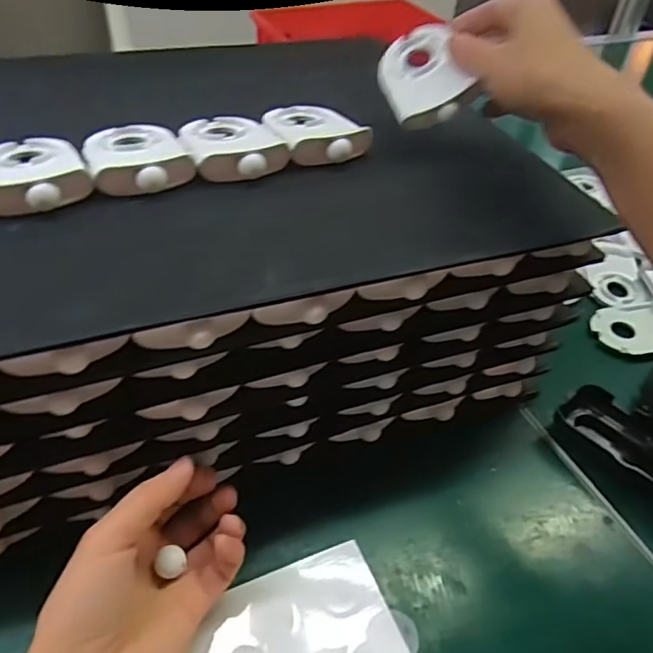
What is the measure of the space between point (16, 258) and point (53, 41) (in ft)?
5.10

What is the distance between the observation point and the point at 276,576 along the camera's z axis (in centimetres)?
33.6

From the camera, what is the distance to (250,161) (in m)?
0.35

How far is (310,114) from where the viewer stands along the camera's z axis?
1.369ft

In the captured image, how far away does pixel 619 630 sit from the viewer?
0.34 m

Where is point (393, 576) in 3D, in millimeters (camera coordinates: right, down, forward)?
(41, 151, 346)

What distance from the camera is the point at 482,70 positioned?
0.35 m

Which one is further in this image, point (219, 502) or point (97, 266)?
point (219, 502)

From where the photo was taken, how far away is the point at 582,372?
0.51 metres

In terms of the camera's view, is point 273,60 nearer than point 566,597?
No

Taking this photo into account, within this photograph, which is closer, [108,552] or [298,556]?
[108,552]

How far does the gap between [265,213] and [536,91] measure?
0.16 metres

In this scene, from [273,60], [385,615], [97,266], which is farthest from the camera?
[273,60]

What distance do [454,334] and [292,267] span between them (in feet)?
0.43

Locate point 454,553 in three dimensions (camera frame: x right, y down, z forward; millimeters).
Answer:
(80, 143, 359)

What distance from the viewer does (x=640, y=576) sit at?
356 millimetres

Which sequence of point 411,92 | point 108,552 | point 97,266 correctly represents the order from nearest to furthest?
point 108,552 → point 97,266 → point 411,92

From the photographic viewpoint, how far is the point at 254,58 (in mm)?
544

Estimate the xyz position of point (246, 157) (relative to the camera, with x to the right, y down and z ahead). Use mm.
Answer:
(-48, -103, 346)

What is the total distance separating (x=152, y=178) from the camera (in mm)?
330

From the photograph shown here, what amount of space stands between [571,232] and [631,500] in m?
0.19

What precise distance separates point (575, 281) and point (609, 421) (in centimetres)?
11.9

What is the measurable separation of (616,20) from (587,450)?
1.30 meters
